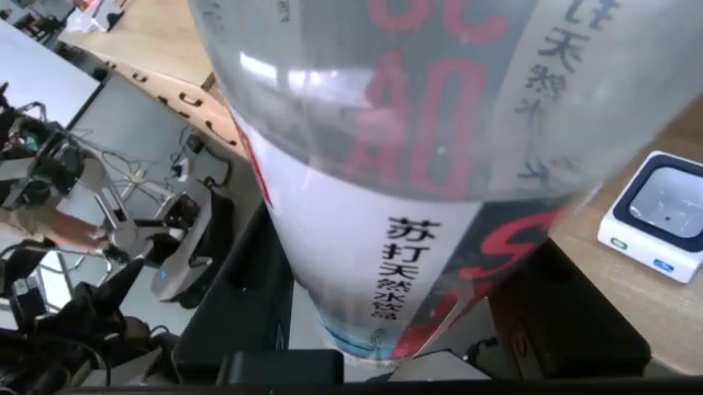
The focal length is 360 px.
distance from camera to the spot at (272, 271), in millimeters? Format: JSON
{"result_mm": 88}
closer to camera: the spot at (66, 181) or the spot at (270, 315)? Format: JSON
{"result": "spot at (270, 315)"}
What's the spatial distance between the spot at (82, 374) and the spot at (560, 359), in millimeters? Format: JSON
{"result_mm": 609}
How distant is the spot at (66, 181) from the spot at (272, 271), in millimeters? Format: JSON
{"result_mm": 1452}
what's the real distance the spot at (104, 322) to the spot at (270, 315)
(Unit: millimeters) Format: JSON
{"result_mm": 551}
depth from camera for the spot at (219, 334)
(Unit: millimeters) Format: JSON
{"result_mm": 73}
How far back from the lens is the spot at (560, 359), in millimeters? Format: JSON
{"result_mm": 67}
